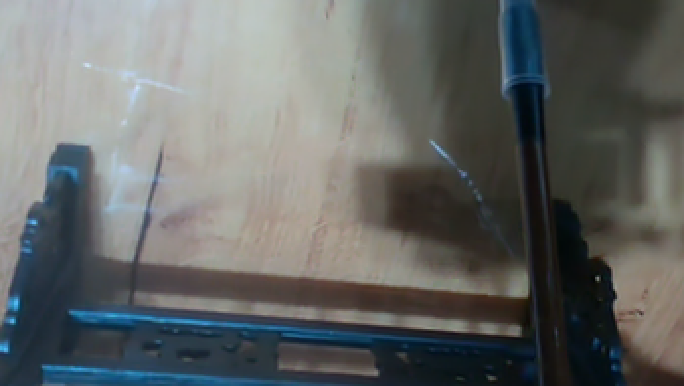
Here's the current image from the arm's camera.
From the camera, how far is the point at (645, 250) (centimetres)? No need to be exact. 48 centimetres
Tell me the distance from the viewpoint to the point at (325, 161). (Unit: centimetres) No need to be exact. 45 centimetres
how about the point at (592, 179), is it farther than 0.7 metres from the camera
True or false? false
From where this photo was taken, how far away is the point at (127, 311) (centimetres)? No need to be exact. 39 centimetres
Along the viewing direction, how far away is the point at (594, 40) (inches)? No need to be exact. 17 inches
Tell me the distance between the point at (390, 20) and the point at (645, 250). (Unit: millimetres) 188 millimetres
